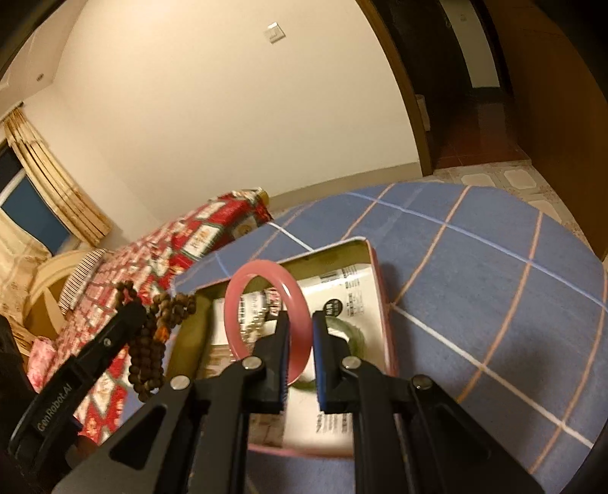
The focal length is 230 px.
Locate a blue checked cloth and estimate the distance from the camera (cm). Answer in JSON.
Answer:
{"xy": [494, 274], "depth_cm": 13.0}

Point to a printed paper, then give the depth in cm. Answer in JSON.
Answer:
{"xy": [350, 289], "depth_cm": 19.7}

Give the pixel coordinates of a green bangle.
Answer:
[352,336]

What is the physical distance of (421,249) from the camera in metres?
0.182

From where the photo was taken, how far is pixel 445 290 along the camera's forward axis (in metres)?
0.150

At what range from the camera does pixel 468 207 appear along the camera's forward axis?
17.5cm

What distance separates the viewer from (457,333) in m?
0.127

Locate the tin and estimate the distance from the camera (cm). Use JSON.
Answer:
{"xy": [382, 300], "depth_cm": 13.3}

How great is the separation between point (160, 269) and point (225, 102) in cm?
111.2

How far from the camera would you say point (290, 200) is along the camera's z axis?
4.938 ft

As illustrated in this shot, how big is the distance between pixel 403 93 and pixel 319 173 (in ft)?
2.276

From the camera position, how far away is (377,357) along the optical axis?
146 mm

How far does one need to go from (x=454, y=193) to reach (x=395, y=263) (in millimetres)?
105

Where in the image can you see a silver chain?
(255, 323)

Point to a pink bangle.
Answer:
[243, 300]

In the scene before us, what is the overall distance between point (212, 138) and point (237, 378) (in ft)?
4.989

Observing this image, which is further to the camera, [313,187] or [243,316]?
[313,187]

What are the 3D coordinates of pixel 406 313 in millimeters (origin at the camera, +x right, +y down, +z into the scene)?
(83, 41, 160)

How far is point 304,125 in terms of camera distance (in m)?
1.104

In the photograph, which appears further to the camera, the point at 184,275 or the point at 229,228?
the point at 229,228

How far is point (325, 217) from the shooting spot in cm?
27.6

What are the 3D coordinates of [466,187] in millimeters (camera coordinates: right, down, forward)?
(179, -76, 189)
